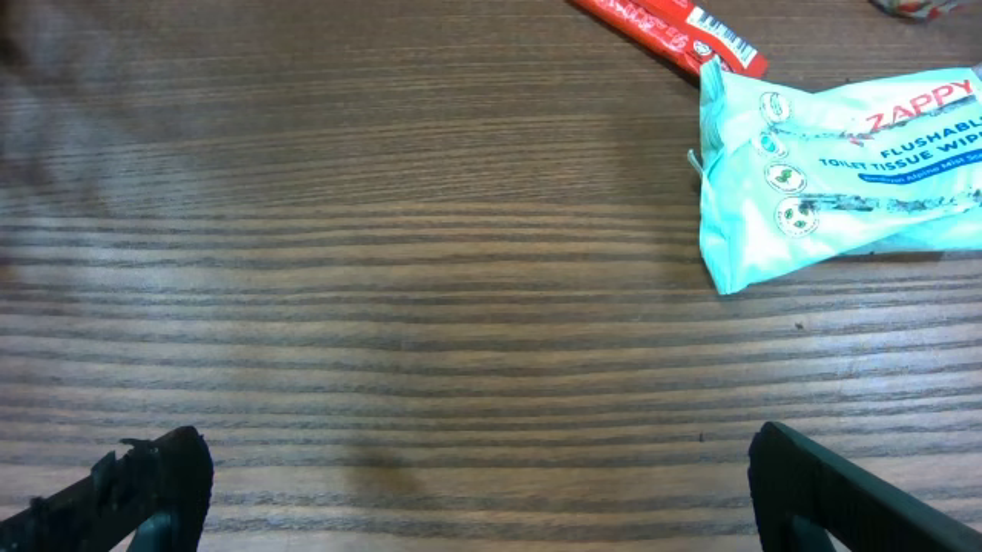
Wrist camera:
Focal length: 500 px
Q: How far ahead of the fingertips, along the approach axis, is the teal wipes packet? Measure in centimetres. No need to be exact.
A: In the pointing direction, the distance still to close between the jaws and the teal wipes packet is 10 centimeters.
Q: Identify whether the teal wipes packet is left or right of the gripper in the image.
A: To reach the teal wipes packet, the hand has to go right.
Q: From the gripper's perspective, how far above or below its aim is the teal wipes packet? Measure in centimetres. No need to be exact.
A: In the end effector frame, the vertical misalignment between the approach axis and the teal wipes packet is 3 centimeters up.
